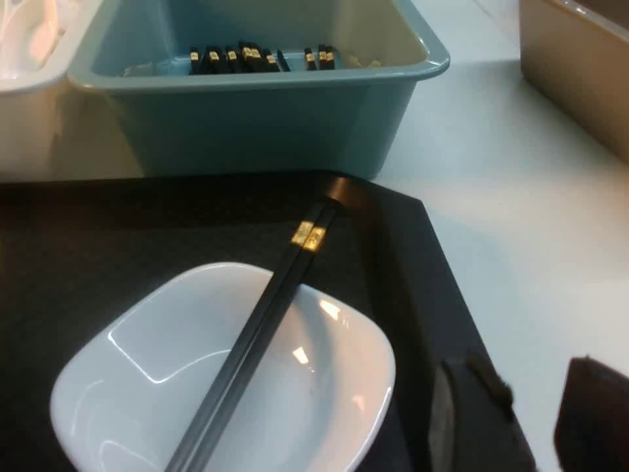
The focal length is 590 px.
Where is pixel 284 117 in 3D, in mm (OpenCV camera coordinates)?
(-19, -76, 384)

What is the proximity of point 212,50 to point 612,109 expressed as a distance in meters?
0.368

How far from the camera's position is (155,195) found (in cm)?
41.2

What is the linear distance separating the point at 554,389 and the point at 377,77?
7.80 inches

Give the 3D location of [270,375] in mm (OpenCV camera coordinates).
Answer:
(-22, 69, 291)

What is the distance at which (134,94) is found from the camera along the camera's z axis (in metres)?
0.353

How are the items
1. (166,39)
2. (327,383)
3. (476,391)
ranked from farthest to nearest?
(166,39) → (327,383) → (476,391)

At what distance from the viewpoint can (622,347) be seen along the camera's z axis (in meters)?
0.319

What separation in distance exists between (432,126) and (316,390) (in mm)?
304

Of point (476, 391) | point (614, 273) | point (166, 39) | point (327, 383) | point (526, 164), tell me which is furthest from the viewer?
point (166, 39)

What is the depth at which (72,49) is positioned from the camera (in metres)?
0.393

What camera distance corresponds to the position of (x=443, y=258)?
0.326 meters

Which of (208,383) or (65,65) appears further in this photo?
(65,65)

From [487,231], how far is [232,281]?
0.183 m

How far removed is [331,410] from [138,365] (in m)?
0.092

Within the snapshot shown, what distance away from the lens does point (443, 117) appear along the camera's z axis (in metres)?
0.528

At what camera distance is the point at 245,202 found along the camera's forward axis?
413 millimetres

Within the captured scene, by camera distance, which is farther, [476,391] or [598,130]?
[598,130]

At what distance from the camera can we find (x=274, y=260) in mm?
366

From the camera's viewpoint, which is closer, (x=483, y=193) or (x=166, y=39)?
(x=483, y=193)

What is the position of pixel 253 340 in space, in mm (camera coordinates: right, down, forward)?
(-27, 47, 265)

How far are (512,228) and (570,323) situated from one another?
0.087 meters

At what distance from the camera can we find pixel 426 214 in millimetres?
357
